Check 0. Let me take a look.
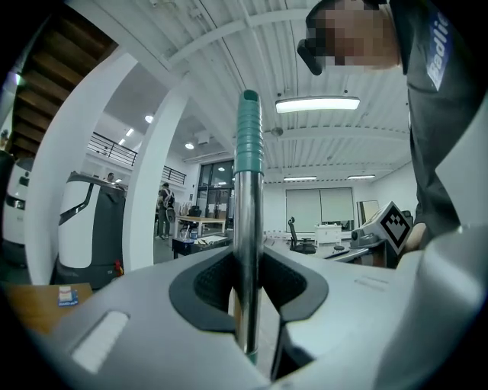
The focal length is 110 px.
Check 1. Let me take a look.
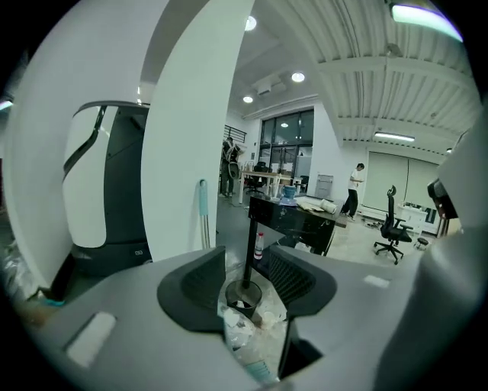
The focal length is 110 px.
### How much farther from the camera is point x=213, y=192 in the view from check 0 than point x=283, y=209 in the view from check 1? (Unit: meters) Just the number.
6.56

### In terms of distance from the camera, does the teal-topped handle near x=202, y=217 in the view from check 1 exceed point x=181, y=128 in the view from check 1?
Yes.

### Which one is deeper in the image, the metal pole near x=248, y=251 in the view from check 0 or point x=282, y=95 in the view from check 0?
point x=282, y=95 in the view from check 0

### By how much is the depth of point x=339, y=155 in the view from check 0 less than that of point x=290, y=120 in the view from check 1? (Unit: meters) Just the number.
2.73

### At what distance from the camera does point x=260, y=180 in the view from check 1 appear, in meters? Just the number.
3.88

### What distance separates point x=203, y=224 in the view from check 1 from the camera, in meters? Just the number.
0.32

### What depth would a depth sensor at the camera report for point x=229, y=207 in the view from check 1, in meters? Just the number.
2.25

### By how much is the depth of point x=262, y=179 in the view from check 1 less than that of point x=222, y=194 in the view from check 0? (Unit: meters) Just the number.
3.05

